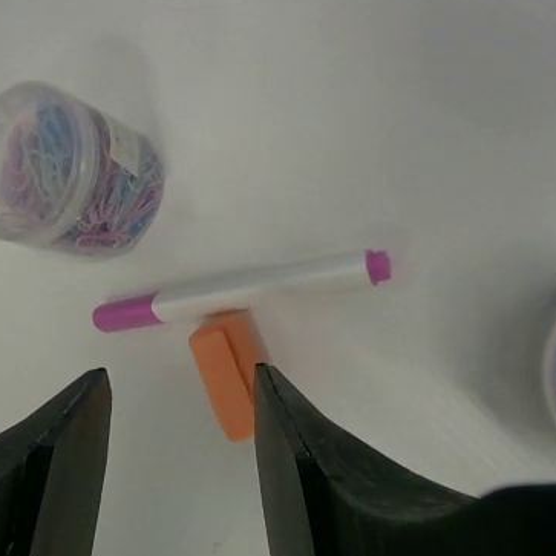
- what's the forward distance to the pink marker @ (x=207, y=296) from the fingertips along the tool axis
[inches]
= 2.9
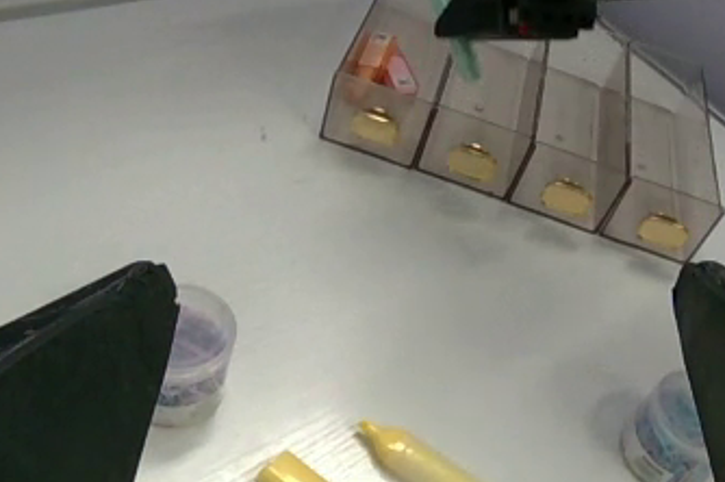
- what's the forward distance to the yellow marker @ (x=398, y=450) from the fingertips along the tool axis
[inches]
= 4.1
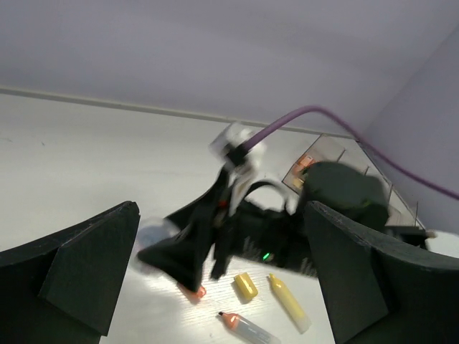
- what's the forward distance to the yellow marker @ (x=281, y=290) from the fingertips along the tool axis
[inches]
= 2.5
